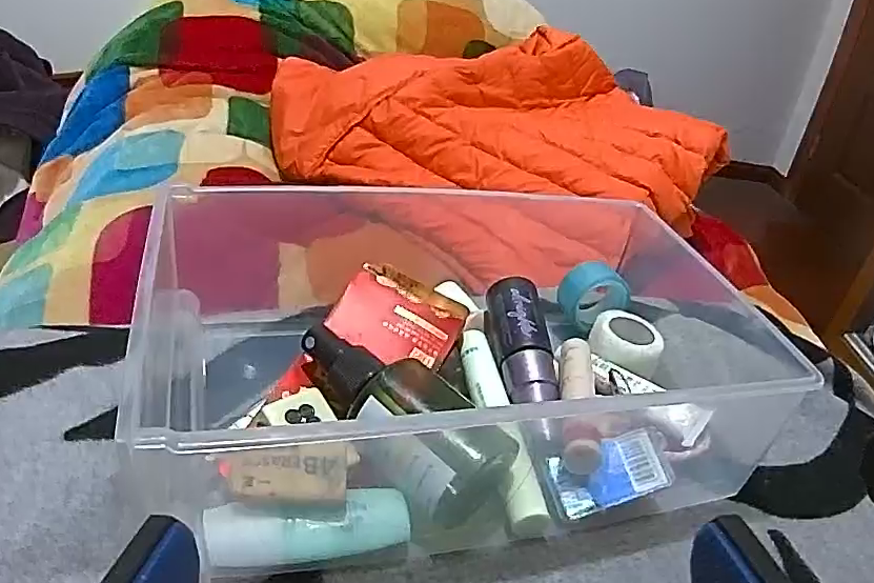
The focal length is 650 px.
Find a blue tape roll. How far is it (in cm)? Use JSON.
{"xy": [594, 293], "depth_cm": 34.9}
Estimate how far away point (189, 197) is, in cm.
27.1
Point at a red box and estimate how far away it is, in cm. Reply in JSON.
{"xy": [398, 316], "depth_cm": 28.7}
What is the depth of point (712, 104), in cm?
211.7
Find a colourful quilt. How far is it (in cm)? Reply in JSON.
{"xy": [195, 65], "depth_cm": 72.2}
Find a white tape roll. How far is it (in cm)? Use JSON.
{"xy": [625, 340], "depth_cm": 33.0}
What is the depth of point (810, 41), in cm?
200.6
